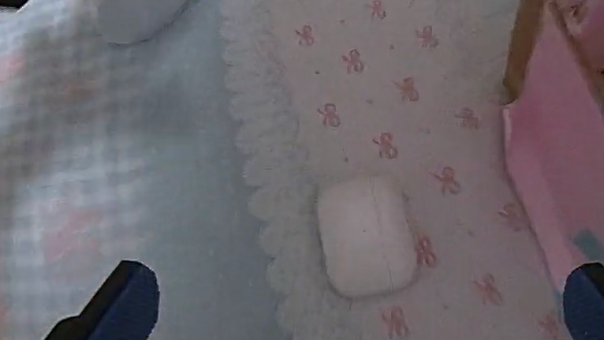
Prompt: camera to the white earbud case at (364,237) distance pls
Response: 231 mm

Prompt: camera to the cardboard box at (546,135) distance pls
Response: 207 mm

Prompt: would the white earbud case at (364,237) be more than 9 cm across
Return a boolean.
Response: False

